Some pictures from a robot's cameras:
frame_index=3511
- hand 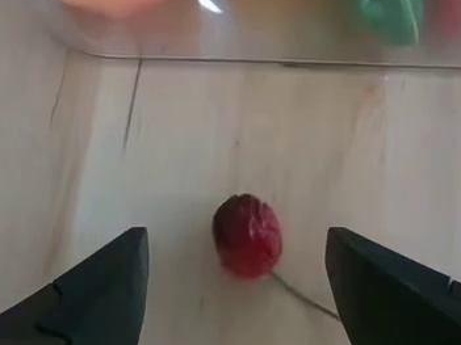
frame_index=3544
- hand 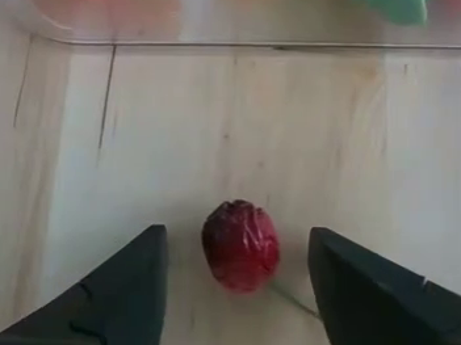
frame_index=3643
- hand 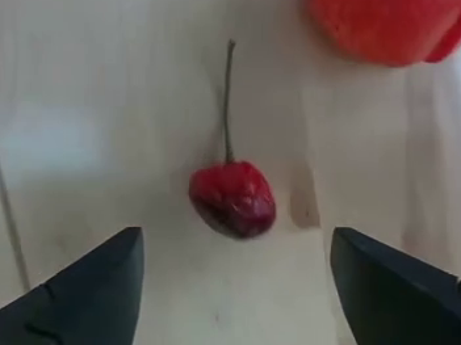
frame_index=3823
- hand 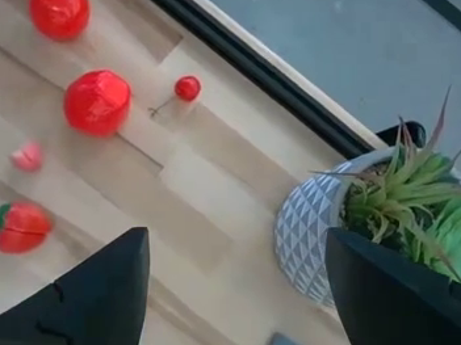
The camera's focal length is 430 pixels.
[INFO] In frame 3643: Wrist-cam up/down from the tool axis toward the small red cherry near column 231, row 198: Up.
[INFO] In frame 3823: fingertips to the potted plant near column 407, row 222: 19 centimeters.
